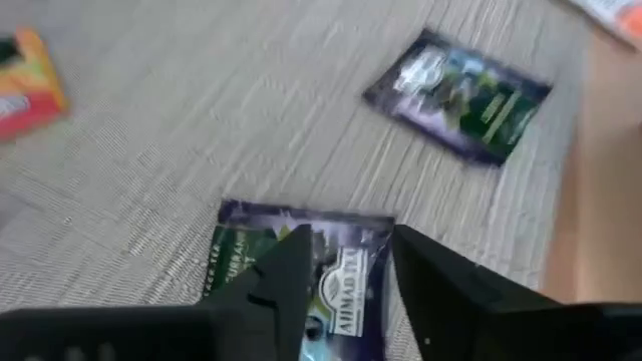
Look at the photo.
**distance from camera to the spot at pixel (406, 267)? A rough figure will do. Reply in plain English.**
The spot at pixel (406, 267) is at a depth of 90 millimeters.

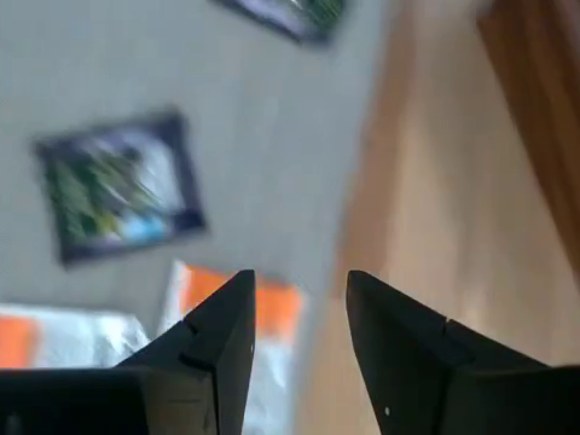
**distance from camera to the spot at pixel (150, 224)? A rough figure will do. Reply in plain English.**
The spot at pixel (150, 224) is at a depth of 189 millimeters.

